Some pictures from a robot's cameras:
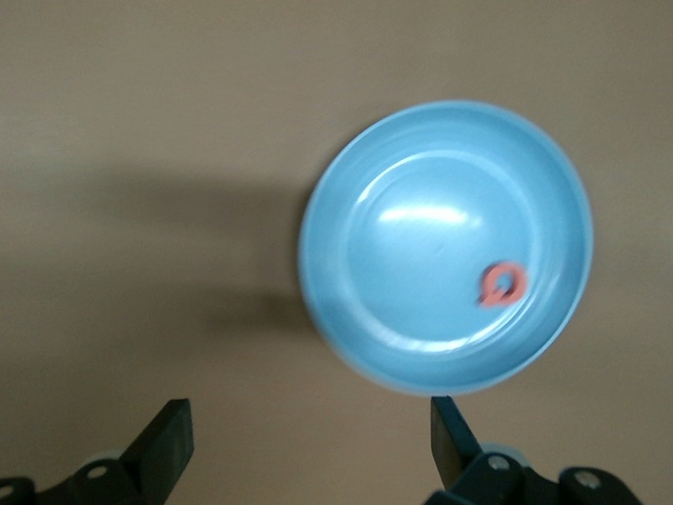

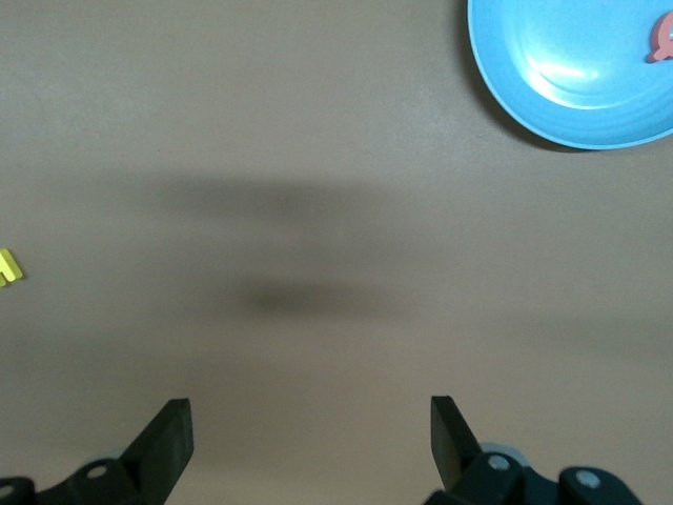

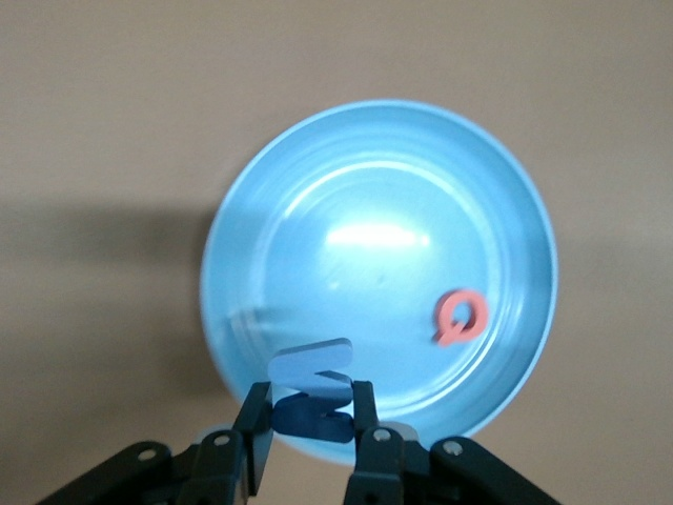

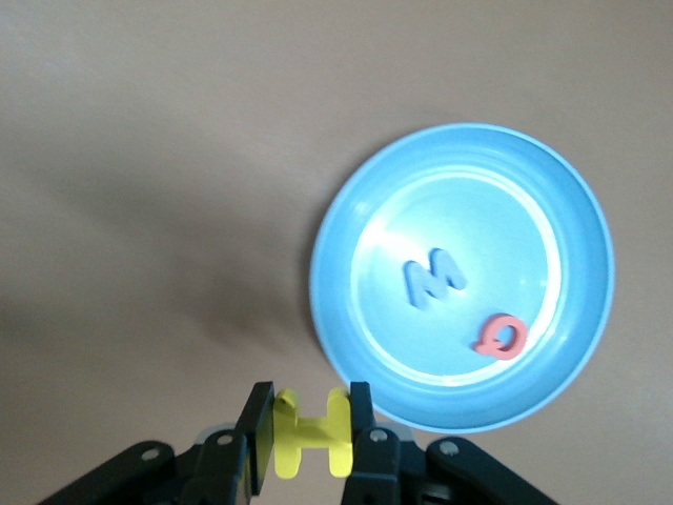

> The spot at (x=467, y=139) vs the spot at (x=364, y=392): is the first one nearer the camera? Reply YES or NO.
NO
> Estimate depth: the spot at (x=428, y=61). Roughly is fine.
27 centimetres
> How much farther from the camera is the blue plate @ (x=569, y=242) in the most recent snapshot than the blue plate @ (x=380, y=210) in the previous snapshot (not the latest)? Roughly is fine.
4 centimetres
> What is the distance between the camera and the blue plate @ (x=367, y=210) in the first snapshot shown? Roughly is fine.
29 centimetres
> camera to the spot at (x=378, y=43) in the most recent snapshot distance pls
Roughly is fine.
26 centimetres
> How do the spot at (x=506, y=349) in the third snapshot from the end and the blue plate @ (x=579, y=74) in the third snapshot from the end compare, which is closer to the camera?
the blue plate @ (x=579, y=74) in the third snapshot from the end
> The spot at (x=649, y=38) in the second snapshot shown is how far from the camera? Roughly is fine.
28 centimetres
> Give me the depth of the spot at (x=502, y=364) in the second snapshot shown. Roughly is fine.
35 centimetres
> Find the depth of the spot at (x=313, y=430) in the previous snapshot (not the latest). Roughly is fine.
14 centimetres
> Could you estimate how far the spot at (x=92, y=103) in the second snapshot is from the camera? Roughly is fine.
33 centimetres
